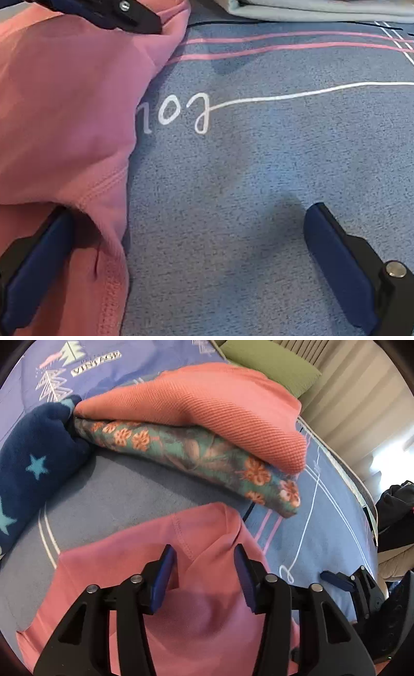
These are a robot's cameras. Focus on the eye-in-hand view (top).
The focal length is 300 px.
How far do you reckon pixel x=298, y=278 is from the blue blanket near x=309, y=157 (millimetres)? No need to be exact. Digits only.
52
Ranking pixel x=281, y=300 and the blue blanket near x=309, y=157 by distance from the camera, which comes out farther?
blue blanket near x=309, y=157
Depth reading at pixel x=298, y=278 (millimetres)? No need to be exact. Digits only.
97
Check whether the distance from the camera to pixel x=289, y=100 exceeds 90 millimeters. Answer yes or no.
yes
